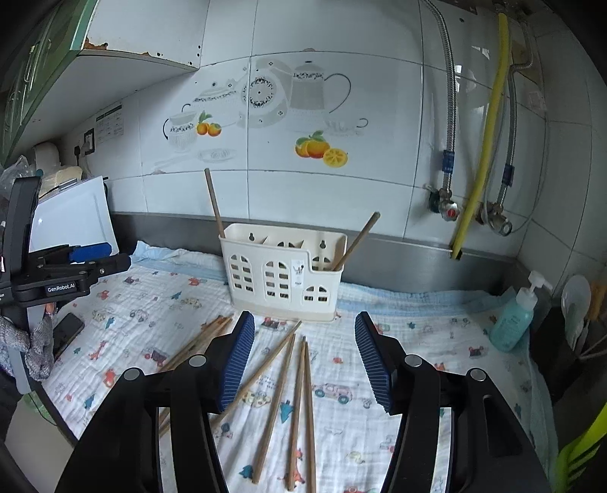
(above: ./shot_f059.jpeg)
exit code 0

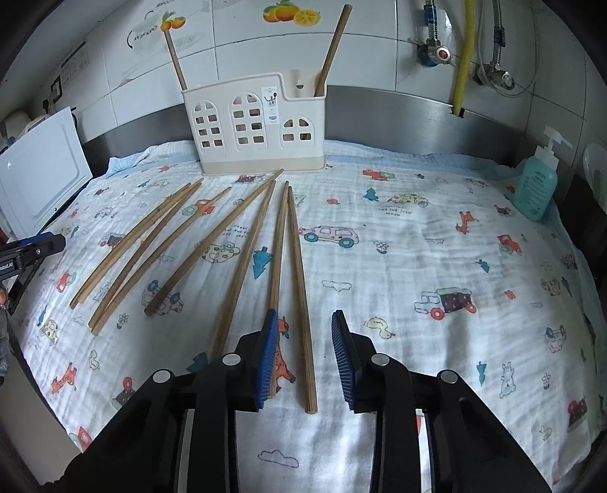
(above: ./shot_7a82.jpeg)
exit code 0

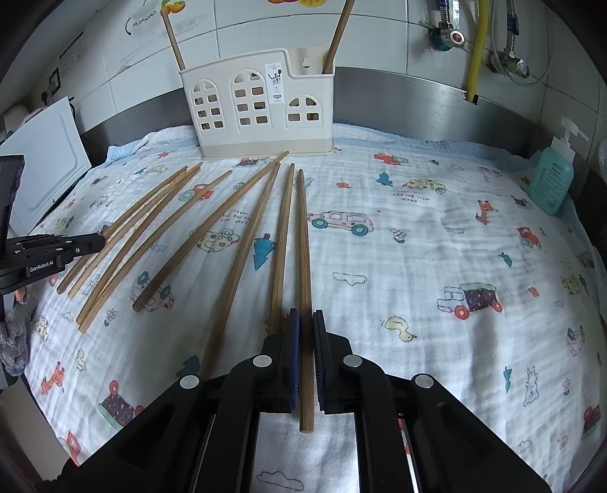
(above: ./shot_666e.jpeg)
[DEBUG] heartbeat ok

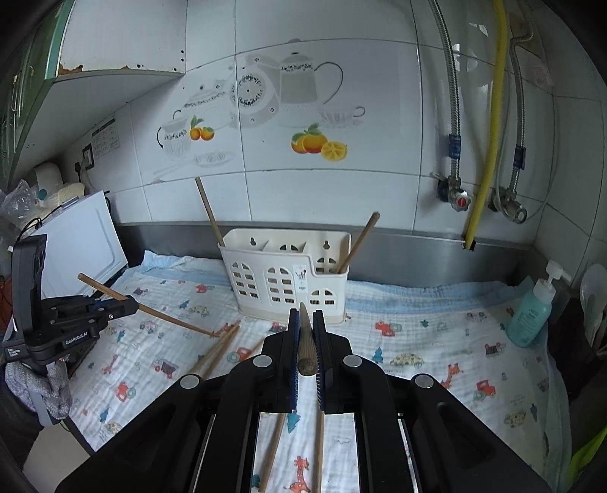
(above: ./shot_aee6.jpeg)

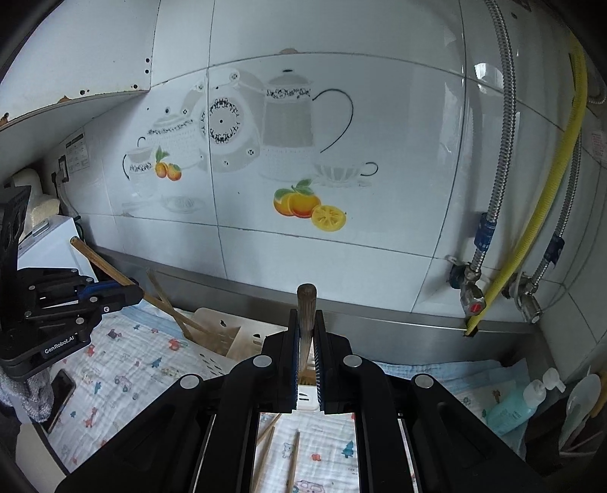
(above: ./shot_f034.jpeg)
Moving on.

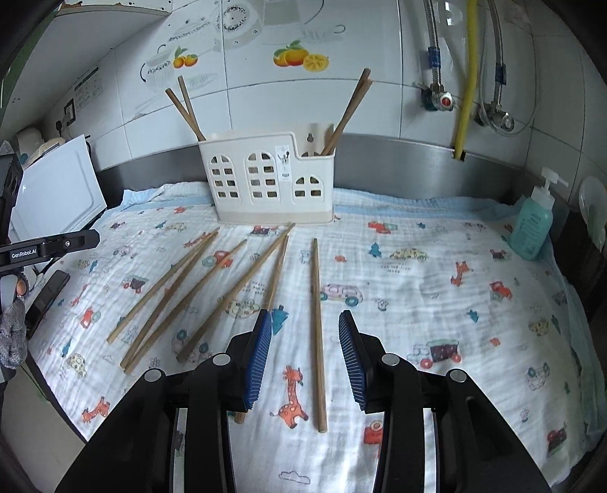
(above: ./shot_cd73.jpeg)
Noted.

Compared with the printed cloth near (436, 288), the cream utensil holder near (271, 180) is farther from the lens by 7 centimetres.
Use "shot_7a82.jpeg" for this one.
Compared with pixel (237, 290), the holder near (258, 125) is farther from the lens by 9 centimetres.
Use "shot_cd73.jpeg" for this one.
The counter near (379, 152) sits 37 centimetres from the camera.
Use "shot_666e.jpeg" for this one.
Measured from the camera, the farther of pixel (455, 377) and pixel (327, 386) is pixel (455, 377).
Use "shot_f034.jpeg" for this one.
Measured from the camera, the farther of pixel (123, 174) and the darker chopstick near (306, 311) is pixel (123, 174).
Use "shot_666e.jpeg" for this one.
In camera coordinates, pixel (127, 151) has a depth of 39 centimetres.
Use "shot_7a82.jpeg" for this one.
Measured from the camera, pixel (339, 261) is 19 centimetres away.
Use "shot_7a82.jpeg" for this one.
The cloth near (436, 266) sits 18 centimetres from the camera.
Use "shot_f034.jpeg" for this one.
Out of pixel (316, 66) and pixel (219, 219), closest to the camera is pixel (316, 66).
